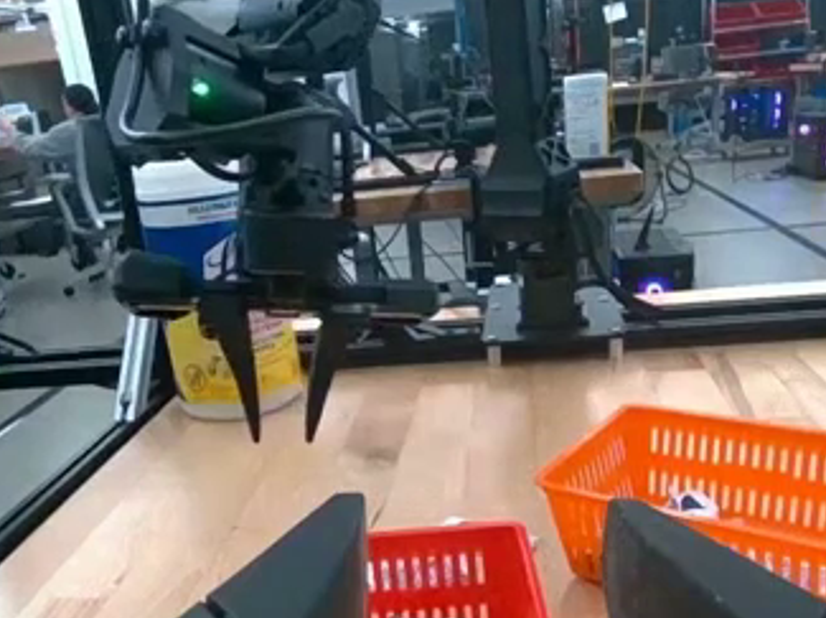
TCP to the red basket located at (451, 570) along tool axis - 23.2 cm
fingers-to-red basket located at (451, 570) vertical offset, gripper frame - Down 14.2 cm
